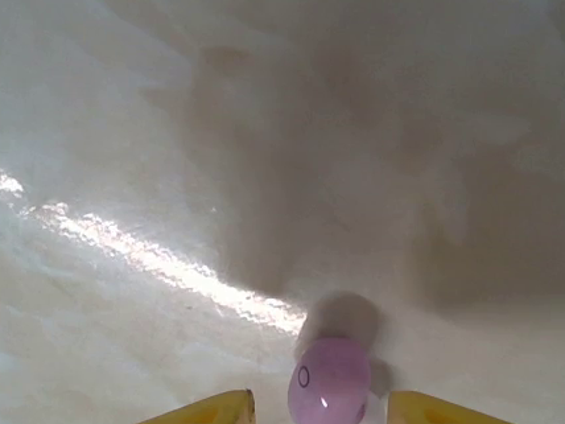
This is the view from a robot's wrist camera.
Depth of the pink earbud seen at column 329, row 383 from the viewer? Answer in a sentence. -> The pink earbud seen at column 329, row 383 lies at roughly 99 millimetres from the camera.
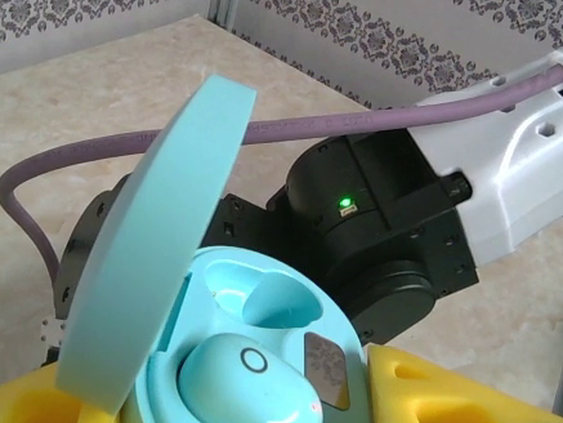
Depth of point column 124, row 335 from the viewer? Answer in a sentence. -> Point column 124, row 335 lies at roughly 62 millimetres from the camera.
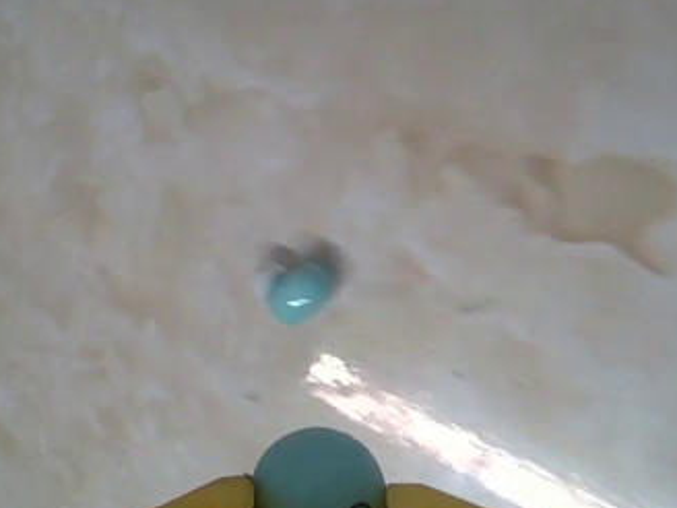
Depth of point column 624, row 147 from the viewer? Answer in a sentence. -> Point column 624, row 147 lies at roughly 204 millimetres from the camera.
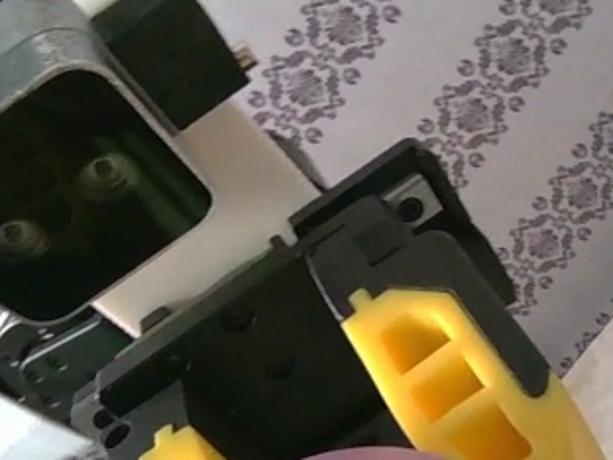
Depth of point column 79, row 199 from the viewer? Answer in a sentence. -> Point column 79, row 199 lies at roughly 131 millimetres from the camera.
